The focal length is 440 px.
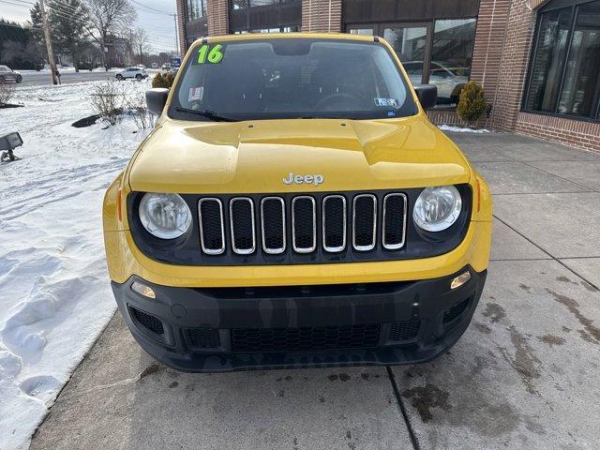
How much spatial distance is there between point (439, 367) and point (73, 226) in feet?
12.6

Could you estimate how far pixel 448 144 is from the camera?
7.73ft

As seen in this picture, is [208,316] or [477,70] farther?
[477,70]

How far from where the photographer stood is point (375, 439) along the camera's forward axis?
2039mm

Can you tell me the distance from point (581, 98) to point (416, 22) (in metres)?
4.61

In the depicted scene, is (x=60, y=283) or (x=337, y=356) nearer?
(x=337, y=356)

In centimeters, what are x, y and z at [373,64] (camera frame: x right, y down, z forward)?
(55, -120, 329)

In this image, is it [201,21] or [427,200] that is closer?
[427,200]

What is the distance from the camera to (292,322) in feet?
6.12

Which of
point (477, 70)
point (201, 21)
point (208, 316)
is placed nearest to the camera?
point (208, 316)

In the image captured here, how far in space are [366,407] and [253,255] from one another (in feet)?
3.32

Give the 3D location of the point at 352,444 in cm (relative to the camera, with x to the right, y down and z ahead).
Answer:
(24, 100, 201)

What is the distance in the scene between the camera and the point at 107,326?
2920mm

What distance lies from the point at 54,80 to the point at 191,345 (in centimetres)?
3771

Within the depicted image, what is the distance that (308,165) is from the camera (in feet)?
6.26

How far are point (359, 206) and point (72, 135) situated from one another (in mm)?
10441

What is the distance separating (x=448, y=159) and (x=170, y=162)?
4.24 ft

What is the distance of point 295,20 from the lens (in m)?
14.4

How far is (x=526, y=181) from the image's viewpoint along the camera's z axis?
6359mm

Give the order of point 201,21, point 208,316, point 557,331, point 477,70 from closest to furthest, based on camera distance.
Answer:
point 208,316 < point 557,331 < point 477,70 < point 201,21

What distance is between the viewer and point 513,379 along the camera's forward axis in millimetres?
2406

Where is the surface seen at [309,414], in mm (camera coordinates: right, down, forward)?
(49, 939, 2178)

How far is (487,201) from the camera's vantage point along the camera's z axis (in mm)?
2121
